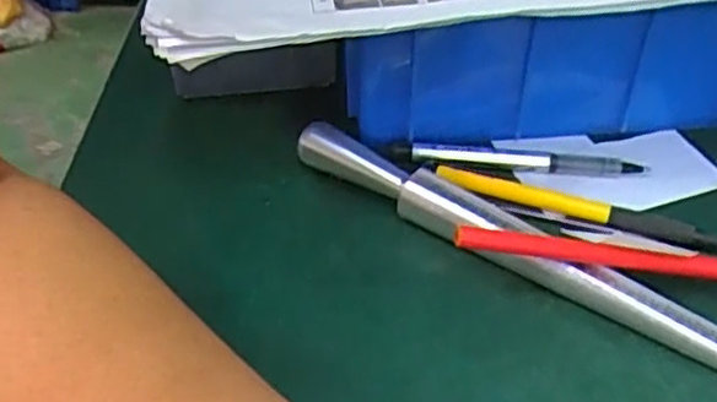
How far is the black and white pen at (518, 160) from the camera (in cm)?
36.7
